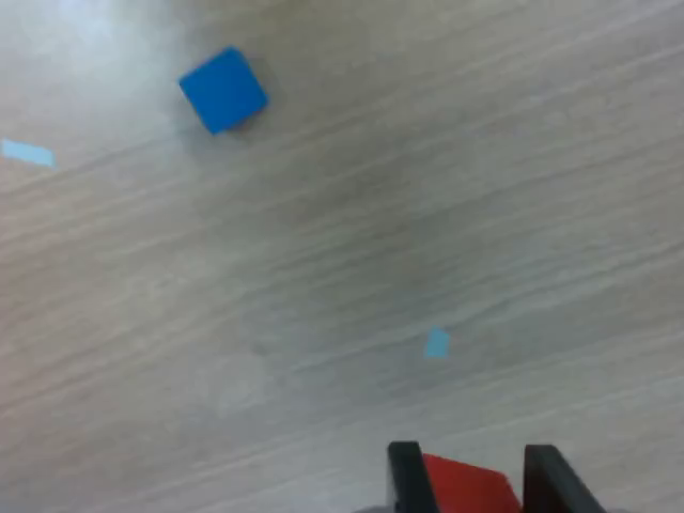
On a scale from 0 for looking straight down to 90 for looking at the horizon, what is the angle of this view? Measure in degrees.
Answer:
16°
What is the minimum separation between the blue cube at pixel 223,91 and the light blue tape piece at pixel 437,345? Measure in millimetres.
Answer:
134 millimeters
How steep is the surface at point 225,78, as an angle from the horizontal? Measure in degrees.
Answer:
0°
